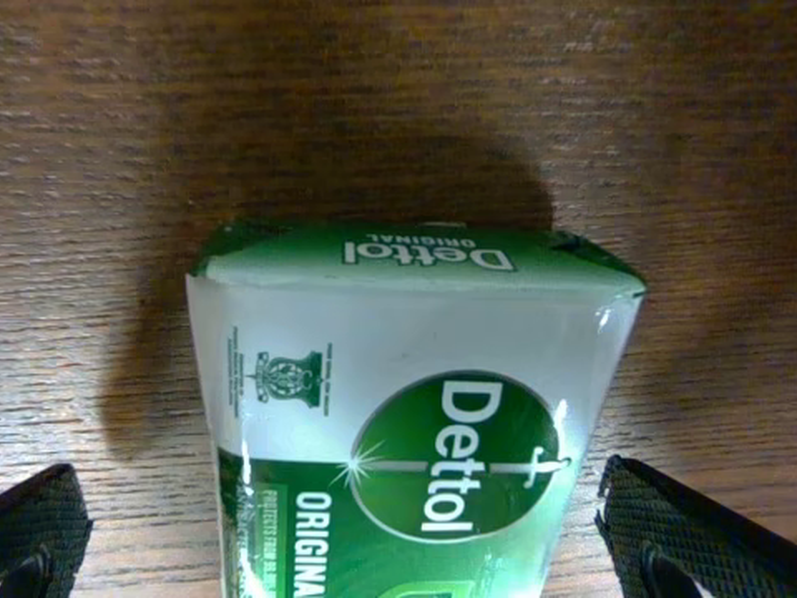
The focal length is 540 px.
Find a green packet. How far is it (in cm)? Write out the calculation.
Position in the image: (409, 348)
Edge pixels: (206, 410), (598, 410)
Apparent size = 598 − 206 = 392 px
True size ≈ 5.0 cm
Distance from the camera = focal length × true size ÷ apparent size = 540 × 5.0 ÷ 392 = 6.9 cm
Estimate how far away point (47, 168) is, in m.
0.081
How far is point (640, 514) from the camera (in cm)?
8.4
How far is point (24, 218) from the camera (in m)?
0.084
